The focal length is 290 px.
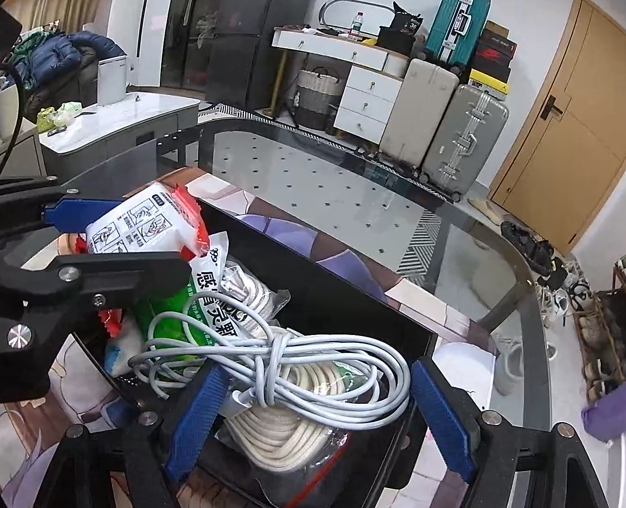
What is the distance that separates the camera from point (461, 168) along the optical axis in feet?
5.02

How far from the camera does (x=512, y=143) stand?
1648mm

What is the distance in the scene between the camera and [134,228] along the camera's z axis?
0.10 meters

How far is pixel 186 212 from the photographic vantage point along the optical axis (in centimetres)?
11.3

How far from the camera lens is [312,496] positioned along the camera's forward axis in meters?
0.09

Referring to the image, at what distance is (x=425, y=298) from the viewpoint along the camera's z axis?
0.892 feet

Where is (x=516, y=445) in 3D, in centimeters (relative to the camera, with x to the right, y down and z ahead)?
(5.6, 5.1, 4.9)

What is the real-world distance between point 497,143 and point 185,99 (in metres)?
2.07

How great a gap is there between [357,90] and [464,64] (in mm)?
724

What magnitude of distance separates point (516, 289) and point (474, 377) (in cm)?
26.6

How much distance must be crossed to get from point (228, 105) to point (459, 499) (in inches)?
101.14

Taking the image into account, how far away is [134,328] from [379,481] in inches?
5.56

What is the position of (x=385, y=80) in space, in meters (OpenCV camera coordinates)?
(0.444, -1.119, 1.513)

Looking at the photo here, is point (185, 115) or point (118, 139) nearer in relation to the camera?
point (118, 139)

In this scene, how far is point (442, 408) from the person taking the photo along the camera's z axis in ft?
0.24

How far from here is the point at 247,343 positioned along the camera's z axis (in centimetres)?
11.1

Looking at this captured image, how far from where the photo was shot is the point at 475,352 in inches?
9.18

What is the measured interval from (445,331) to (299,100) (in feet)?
6.99

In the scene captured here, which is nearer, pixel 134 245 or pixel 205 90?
pixel 134 245

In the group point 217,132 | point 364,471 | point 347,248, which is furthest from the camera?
point 217,132

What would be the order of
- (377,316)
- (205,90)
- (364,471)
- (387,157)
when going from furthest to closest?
1. (205,90)
2. (387,157)
3. (377,316)
4. (364,471)

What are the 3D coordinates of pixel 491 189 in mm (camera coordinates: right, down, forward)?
(1417, -560, 1921)
